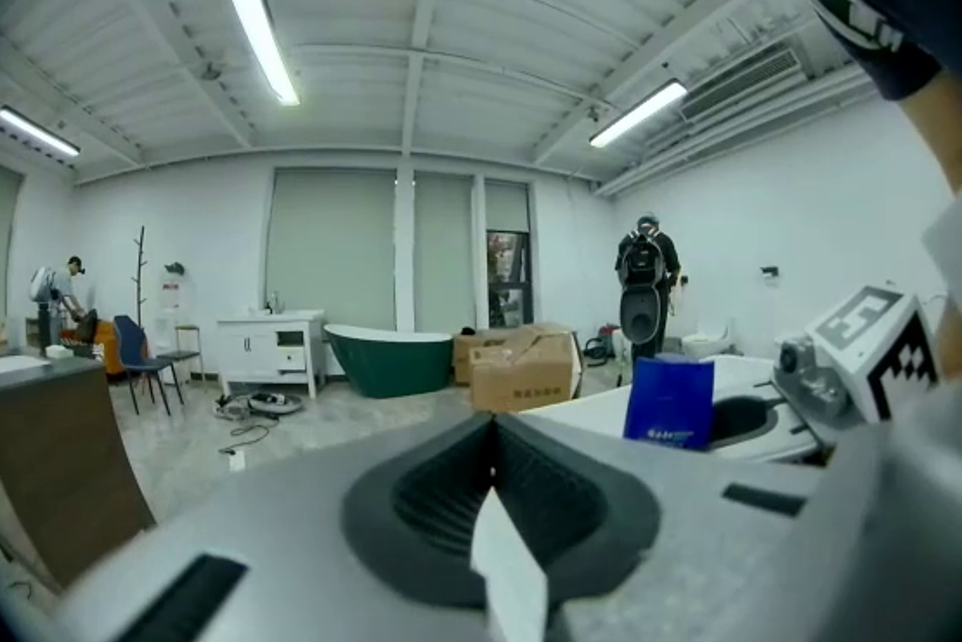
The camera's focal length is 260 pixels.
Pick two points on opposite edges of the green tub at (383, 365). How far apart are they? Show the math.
True size ~ 106.6 cm
Edge pixels: (339, 360), (450, 369)
Apparent size = sqrt((450 - 339)**2 + (369 - 360)**2) = 111 px
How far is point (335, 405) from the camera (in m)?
2.016
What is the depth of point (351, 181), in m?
2.931
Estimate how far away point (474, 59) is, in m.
1.600
